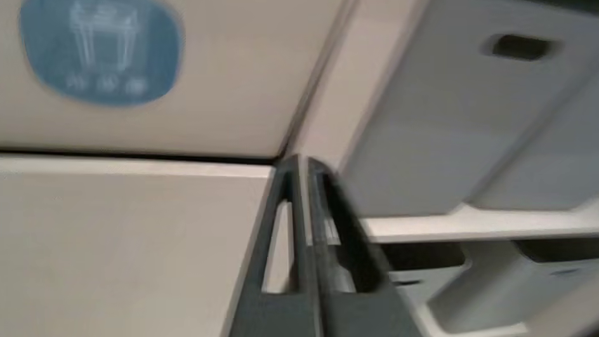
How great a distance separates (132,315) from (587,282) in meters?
0.916

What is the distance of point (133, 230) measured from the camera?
386 millimetres

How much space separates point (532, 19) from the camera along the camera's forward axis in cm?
36.6

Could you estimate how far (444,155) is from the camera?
48.5 centimetres

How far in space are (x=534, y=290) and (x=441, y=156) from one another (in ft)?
1.769

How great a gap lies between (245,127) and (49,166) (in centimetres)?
16.1

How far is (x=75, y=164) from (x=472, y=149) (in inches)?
16.37

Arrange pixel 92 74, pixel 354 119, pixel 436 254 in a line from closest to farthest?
1. pixel 92 74
2. pixel 354 119
3. pixel 436 254

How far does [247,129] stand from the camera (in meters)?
0.352

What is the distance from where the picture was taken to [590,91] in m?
0.485

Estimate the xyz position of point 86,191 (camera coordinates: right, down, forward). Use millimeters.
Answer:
(-182, 20, 336)

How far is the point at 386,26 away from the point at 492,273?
67.5cm

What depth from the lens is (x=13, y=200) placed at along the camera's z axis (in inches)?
12.58

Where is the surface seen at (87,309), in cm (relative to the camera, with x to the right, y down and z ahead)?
(-25.1, 16.6, 45.9)

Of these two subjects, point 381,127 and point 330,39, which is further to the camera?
point 381,127

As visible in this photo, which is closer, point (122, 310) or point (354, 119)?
point (354, 119)

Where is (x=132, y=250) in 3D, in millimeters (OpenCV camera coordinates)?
(-172, 84, 407)

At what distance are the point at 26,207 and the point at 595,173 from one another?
0.712 m

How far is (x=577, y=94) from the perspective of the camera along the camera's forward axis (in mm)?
487

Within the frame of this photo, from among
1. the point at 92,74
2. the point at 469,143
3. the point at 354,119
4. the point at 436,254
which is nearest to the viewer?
the point at 92,74

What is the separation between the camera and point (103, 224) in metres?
0.369

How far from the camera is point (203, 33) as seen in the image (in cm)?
27.5

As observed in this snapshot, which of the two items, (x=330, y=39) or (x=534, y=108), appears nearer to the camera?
(x=330, y=39)
